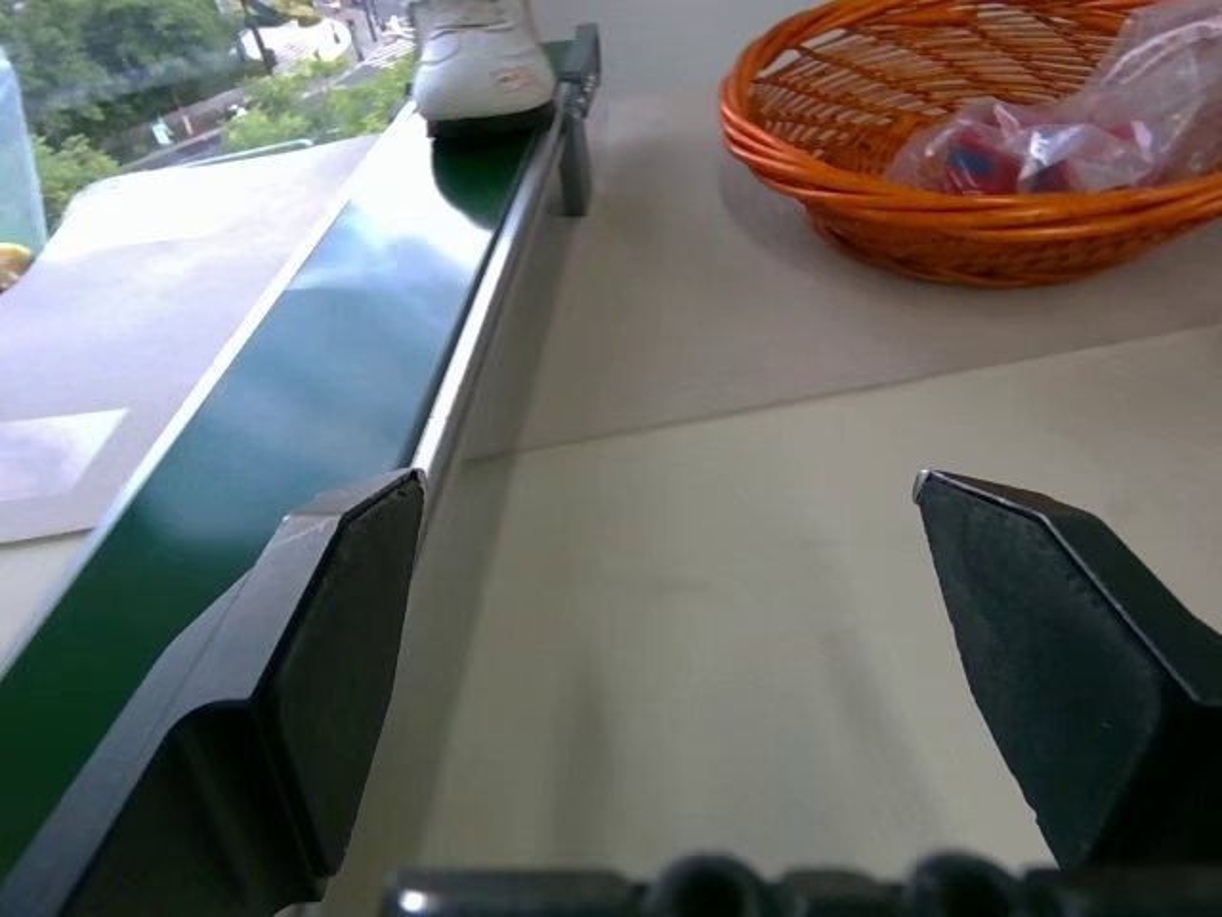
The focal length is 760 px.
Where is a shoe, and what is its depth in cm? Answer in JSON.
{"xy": [485, 81], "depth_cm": 35.6}
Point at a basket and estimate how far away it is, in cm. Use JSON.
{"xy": [829, 94], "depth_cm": 43.3}
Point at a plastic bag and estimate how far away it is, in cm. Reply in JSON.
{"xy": [1142, 123], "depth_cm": 31.1}
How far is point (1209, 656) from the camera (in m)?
0.06
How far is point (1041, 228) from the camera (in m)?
0.29
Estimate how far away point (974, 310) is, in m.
0.31
